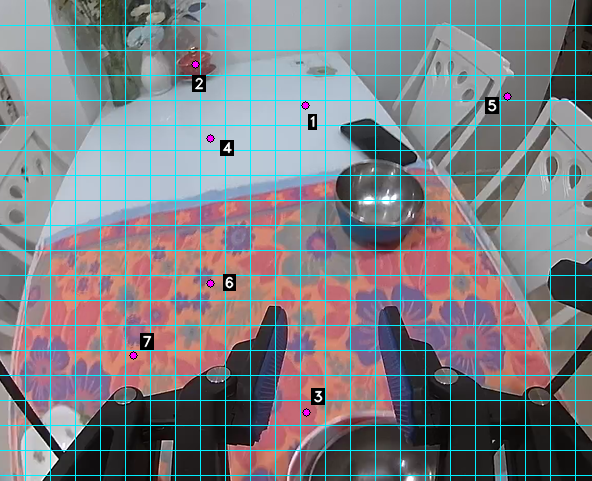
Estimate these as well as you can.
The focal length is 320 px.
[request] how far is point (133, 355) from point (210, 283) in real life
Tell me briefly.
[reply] Just about 14.1 centimetres.
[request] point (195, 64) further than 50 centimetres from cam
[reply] Yes
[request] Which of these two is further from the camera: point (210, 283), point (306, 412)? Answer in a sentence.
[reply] I think point (210, 283).
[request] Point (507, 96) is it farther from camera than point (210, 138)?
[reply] Yes
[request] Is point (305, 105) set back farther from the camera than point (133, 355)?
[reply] Yes
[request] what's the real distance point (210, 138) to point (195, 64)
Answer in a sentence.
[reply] That's roughly 34.3 centimetres.
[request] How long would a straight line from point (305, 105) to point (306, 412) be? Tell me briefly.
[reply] Best guess: 62.2 centimetres.
